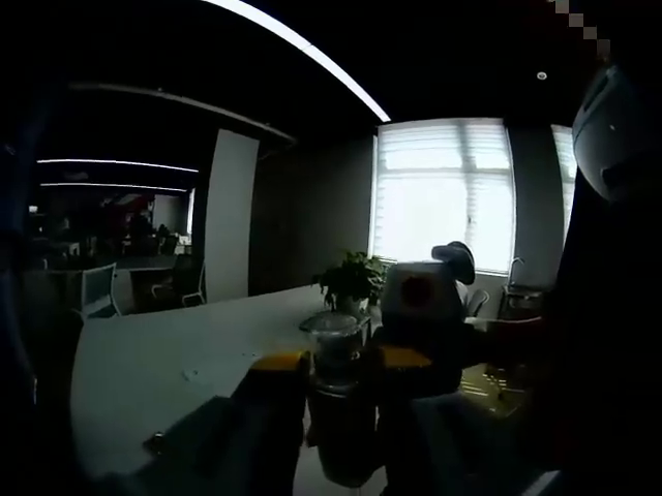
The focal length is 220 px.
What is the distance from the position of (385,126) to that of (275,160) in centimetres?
212.9

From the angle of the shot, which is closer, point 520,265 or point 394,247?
point 520,265

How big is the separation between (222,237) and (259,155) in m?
2.095

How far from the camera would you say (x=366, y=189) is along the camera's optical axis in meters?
2.769

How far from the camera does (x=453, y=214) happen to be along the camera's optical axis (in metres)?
2.178

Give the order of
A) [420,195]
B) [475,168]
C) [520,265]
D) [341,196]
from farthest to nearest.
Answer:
[341,196] → [420,195] → [475,168] → [520,265]

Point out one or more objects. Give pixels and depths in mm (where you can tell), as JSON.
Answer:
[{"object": "bottle", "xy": [331, 339]}, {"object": "potted plant", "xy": [352, 279], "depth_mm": 1113}, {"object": "long table", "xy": [176, 362], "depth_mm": 504}]

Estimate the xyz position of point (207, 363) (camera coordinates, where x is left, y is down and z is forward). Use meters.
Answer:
(0.422, 0.379, 0.557)

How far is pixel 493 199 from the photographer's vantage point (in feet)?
6.151

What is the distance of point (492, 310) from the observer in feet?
6.052

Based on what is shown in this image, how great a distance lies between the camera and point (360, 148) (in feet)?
9.169

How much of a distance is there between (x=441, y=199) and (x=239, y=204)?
8.745 ft

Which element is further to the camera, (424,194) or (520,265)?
(424,194)

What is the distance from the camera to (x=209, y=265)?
2614 millimetres

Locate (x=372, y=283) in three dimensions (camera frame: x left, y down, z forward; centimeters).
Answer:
(-19.5, 18.2, 110.7)

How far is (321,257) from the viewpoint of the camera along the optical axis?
3.155 meters

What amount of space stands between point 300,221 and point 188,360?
2.925m

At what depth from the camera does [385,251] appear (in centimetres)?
269.8
